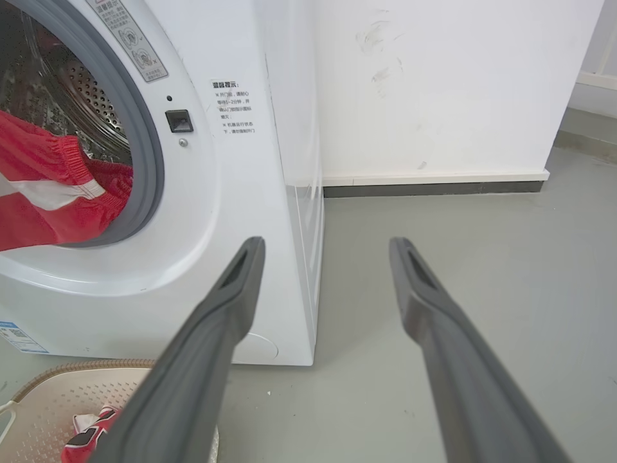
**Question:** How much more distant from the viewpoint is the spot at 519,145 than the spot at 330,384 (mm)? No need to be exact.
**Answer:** approximately 292 mm

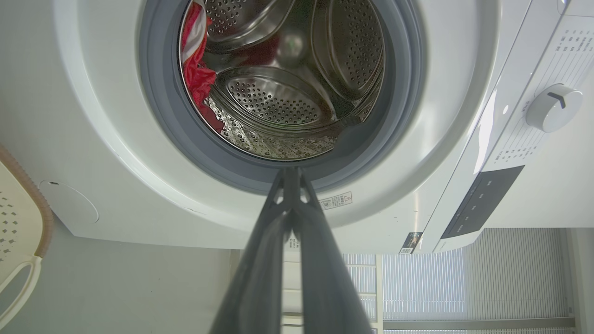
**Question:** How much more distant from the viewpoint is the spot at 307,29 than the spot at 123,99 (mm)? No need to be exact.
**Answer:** approximately 277 mm

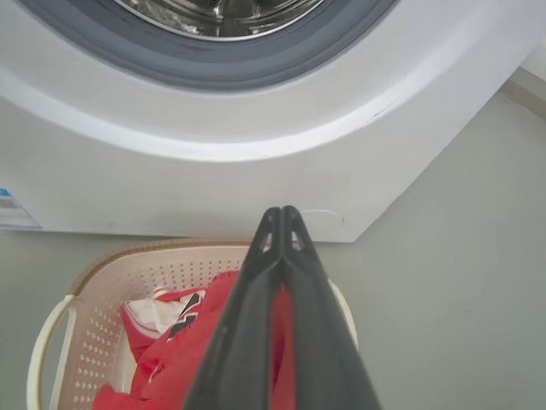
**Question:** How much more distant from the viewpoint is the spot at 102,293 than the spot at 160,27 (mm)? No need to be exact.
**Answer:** approximately 48 mm

